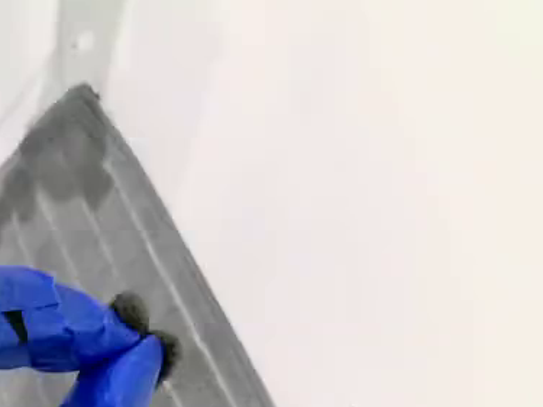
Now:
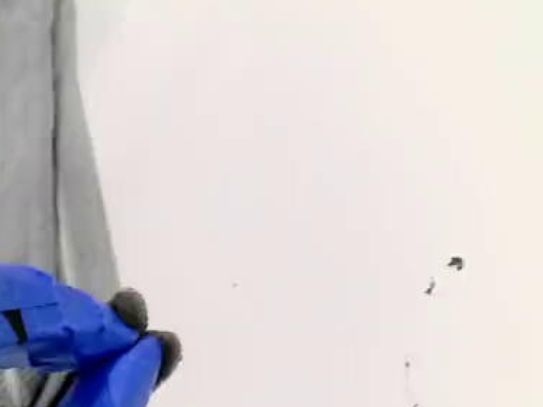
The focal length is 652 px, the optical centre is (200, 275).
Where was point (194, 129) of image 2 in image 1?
[301, 279]
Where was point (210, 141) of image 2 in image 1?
[318, 294]
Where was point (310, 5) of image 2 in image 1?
[395, 170]
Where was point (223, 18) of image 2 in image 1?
[310, 164]
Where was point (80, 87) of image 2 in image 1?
[175, 209]
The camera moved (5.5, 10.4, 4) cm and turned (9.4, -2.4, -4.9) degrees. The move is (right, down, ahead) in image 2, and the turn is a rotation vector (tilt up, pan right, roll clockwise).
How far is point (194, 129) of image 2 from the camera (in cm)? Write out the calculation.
Same point in image 1: (301, 279)
Lens distortion: small
With the camera's turn undone = (301, 279) rotated by (-9.4, 2.4, 4.9) degrees = (326, 397)
Shift in y = 397 - 129 = 268 px
Pixels from centre = 397 - 275 = 122 px
Depth = (focal length * move down - pixels from centre * move ahead) / shift = (652 * 10.4 - 122 * 4) / 268 = (6780.8 - 488) / 268 = 6292.8 / 268 = 23.5 cm
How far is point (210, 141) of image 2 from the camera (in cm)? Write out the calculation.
Same point in image 1: (318, 294)
Lens distortion: small
With the camera's turn undone = (318, 294) rotated by (-9.4, 2.4, 4.9) degrees = (342, 415)
Shift in y = 415 - 141 = 274 px
Pixels from centre = 415 - 275 = 140 px
Depth = (focal length * move down - pixels from centre * move ahead) / shift = (652 * 10.4 - 140 * 4) / 274 = (6780.8 - 560) / 274 = 6220.8 / 274 = 22.7 cm
